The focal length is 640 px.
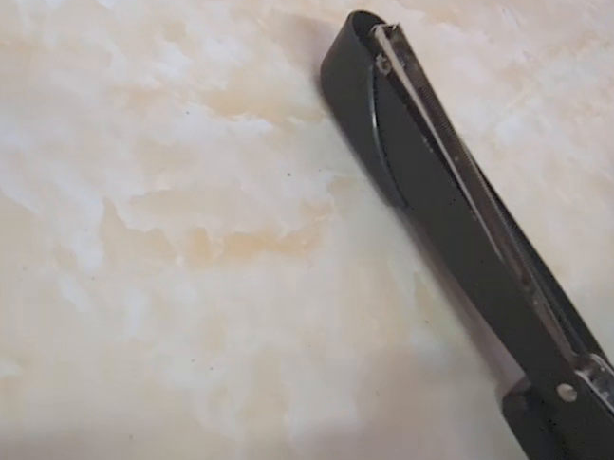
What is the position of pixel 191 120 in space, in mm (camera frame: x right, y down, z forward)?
(-39, -32, 210)

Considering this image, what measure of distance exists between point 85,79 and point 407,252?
0.401 feet

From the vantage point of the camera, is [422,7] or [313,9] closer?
[313,9]

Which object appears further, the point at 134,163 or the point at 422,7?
the point at 422,7

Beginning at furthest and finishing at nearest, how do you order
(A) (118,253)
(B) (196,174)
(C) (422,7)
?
(C) (422,7) → (B) (196,174) → (A) (118,253)

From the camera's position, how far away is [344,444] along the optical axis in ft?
0.597

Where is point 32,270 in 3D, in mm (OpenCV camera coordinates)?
(-70, 10, 157)

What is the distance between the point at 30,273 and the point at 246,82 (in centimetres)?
10.7

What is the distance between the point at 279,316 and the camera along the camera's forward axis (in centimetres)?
19.1

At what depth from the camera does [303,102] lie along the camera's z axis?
24.3cm

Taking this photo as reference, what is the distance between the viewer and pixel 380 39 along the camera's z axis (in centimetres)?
23.4

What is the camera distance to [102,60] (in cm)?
20.2

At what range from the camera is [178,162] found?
0.199 m

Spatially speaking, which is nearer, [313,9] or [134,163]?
[134,163]

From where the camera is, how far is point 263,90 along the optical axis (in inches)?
9.23

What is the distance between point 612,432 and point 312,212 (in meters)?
0.118

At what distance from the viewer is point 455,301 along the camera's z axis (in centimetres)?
23.6

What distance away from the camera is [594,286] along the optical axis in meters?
0.289

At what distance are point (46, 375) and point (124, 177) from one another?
0.061 meters

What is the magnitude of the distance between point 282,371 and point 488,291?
8.2cm

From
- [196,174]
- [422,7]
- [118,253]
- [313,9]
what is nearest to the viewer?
[118,253]

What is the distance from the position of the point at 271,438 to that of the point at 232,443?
0.012 meters

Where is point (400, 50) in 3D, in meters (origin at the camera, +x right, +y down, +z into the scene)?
(0.032, -0.059, 0.237)
